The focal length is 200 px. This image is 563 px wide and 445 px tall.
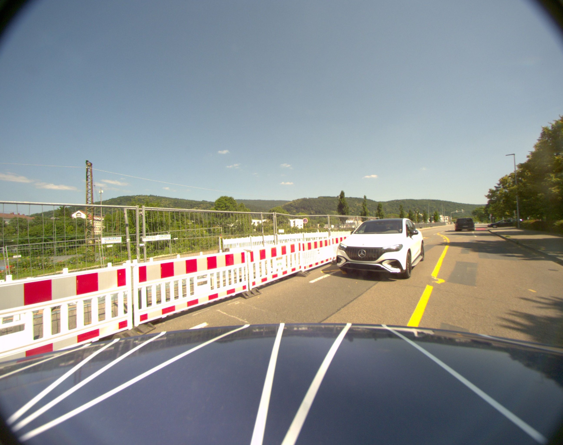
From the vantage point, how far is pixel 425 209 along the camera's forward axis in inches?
2383

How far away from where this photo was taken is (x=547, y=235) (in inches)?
580

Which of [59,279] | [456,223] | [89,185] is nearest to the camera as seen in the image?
[59,279]

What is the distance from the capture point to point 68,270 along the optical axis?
14.1m

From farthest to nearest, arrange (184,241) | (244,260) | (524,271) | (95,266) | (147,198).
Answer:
(184,241) > (147,198) > (95,266) > (524,271) > (244,260)

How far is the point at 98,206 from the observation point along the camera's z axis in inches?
872

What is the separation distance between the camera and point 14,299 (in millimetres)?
2159

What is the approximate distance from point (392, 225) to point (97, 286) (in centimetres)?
754

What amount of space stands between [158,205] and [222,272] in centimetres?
1867

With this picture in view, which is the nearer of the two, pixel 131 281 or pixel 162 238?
pixel 131 281

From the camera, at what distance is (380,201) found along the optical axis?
120 ft

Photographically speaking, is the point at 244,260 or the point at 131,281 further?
the point at 244,260

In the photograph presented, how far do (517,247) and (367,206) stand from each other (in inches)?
823

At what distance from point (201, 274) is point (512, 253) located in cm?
1364

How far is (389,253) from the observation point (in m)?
5.23

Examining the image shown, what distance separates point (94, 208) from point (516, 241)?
123 ft

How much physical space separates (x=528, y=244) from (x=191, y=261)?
65.1 ft

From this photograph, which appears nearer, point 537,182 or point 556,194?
point 556,194

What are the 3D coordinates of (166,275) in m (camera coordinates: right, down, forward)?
(-1.95, 0.85, 3.31)

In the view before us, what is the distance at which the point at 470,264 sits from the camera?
7189 millimetres

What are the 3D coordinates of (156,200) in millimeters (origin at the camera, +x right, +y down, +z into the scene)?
(-12153, -2301, 19101)

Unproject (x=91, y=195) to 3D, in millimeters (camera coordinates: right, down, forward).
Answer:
(-21497, -3243, 22284)

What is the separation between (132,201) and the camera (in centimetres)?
1640
